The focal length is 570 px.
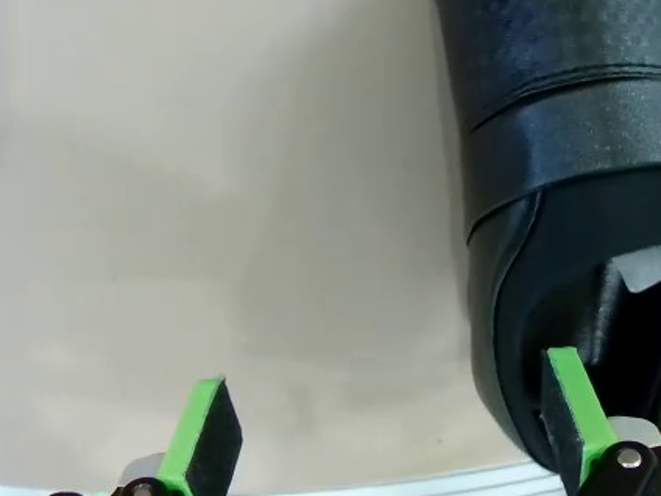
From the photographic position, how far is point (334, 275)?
23.3 cm

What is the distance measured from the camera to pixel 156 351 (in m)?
0.254

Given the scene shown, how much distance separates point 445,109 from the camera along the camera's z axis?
0.199 meters

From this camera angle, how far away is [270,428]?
0.912 ft

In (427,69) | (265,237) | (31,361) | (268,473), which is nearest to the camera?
(427,69)

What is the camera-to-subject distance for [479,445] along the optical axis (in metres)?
0.288

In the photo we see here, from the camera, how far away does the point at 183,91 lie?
0.641 ft

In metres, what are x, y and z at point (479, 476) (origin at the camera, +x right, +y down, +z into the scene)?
(0.143, 0.229, 0.518)

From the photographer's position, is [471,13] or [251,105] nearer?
[471,13]

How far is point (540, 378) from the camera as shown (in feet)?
0.489

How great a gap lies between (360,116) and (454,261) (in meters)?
0.073

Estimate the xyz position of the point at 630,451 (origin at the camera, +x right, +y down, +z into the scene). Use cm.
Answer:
(5.3, 3.7, 8.7)

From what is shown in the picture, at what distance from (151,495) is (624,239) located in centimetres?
11.4

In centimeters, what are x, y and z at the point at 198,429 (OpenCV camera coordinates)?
(-2.8, 3.8, 11.4)

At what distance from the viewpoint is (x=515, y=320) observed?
0.138m

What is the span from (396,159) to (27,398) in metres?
0.233

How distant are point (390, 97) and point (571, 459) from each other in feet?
0.455

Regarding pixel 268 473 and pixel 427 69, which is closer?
pixel 427 69

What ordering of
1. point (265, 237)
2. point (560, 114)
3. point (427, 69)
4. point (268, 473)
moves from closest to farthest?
point (560, 114), point (427, 69), point (265, 237), point (268, 473)

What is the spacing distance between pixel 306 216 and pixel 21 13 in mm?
138

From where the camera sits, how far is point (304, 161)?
0.686ft

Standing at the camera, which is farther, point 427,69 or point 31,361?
point 31,361

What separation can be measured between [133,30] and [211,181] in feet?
0.211
